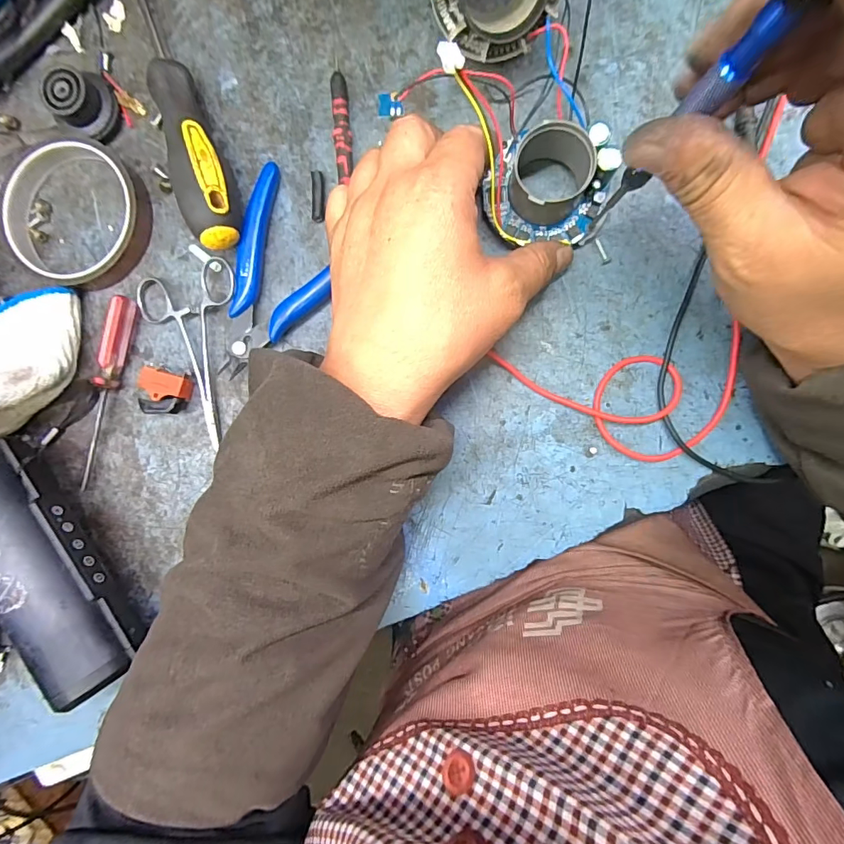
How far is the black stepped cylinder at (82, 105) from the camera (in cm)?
27.2
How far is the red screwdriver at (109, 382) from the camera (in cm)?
28.2
